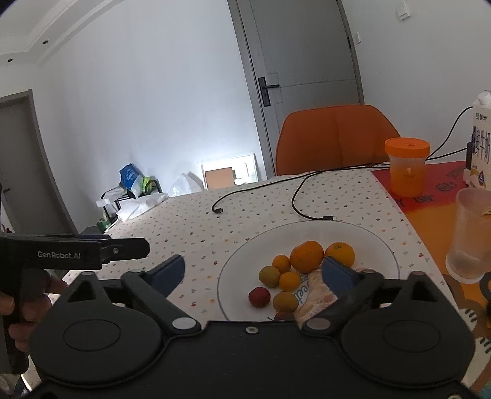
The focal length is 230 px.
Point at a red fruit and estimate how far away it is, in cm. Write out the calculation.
Location: (259, 297)
Endpoints: (250, 303), (269, 291)
Size in pixels = sqrt((269 - 250)**2 + (303 - 291)**2) = 22 px
Real size ~ 2.5 cm
Distance = focal length * real size / size in pixels = 230 * 2.5 / 22 = 26.1 cm
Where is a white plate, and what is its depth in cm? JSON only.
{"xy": [307, 226], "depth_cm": 32.4}
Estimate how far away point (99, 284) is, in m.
0.069
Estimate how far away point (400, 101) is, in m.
0.987
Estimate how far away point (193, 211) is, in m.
0.547
